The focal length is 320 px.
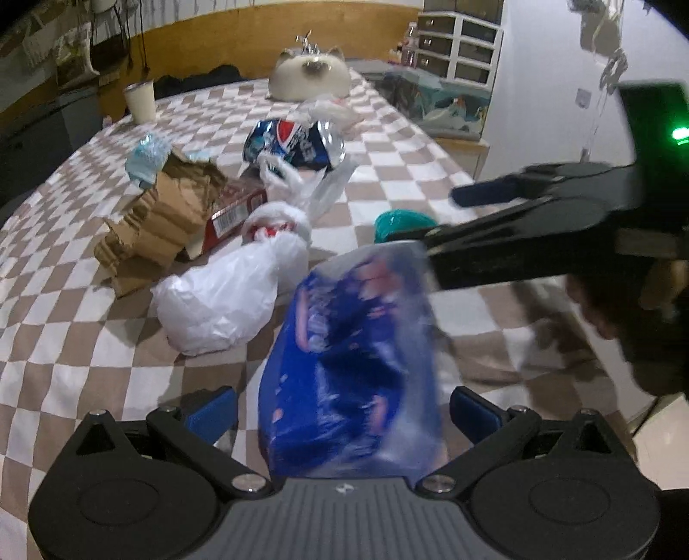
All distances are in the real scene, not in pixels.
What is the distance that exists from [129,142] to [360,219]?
1.789ft

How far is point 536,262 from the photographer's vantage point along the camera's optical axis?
11.4 cm

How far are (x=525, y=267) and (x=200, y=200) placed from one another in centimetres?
19.9

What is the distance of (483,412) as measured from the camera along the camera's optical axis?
0.335ft

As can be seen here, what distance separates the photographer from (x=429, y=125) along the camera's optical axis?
1052 mm

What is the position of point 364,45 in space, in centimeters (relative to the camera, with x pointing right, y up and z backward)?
(9.9, 131.2, -116.0)

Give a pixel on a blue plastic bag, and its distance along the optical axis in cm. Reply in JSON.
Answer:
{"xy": [345, 366], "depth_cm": 13.2}

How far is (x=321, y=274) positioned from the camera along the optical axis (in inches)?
6.52

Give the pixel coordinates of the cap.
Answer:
[401,224]

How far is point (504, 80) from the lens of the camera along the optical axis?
33.07 inches

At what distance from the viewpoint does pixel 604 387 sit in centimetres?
15.4

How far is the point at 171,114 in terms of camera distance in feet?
1.84

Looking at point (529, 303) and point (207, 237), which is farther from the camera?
point (207, 237)

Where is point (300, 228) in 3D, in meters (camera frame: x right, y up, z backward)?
(-0.027, 0.053, -0.193)

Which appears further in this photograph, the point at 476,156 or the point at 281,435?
the point at 476,156

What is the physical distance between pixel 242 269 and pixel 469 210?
220mm

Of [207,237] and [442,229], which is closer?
[442,229]

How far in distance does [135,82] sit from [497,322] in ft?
6.08

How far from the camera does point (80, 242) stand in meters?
0.25
